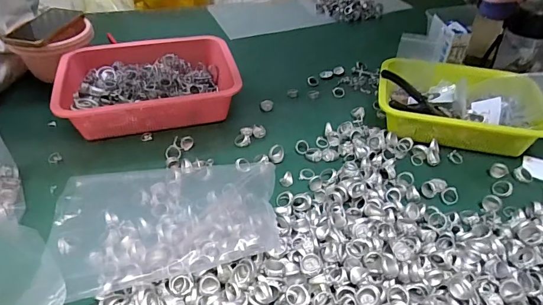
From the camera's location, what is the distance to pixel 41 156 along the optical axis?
2.088 feet

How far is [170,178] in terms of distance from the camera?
591 mm

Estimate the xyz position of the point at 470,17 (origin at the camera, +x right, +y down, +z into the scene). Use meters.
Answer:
(0.454, -0.308, 0.907)

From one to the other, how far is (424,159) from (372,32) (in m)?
0.534

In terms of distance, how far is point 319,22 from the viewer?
1.092 metres

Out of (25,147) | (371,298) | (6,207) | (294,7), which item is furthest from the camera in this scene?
(294,7)

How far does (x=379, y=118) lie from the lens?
0.748m

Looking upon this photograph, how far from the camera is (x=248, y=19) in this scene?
109.2cm

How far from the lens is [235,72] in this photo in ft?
2.330

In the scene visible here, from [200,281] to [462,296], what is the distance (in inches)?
11.37

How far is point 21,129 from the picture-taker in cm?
68.5

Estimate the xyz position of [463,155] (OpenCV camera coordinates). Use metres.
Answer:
(0.325, 0.006, 0.674)

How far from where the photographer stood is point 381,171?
2.014 feet

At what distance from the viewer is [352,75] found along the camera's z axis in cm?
86.4

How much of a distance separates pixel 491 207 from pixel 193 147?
0.467m

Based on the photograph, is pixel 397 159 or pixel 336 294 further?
pixel 397 159

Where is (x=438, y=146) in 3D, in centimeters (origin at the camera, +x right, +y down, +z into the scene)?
(27.7, -0.9, 66.1)

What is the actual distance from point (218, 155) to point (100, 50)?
0.329 m

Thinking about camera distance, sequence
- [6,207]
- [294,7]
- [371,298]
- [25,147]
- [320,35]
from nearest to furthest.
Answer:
[371,298]
[6,207]
[25,147]
[320,35]
[294,7]

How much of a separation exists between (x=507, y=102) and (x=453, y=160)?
16.7cm

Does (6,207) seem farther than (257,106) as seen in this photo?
No

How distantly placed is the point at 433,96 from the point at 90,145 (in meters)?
0.637

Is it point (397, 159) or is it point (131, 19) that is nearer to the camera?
point (397, 159)
